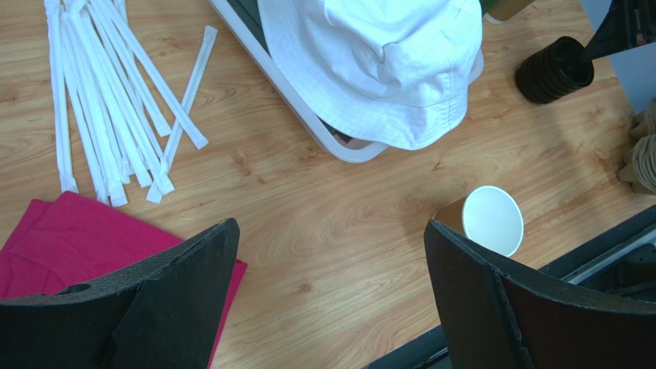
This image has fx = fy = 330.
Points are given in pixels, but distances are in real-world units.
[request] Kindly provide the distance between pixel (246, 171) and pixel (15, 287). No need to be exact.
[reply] Approximately 25 cm.
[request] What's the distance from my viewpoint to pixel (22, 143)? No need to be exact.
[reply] Its depth is about 35 cm.
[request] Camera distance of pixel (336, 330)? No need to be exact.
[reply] Roughly 40 cm.
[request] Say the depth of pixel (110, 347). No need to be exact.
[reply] The depth is 6 cm.
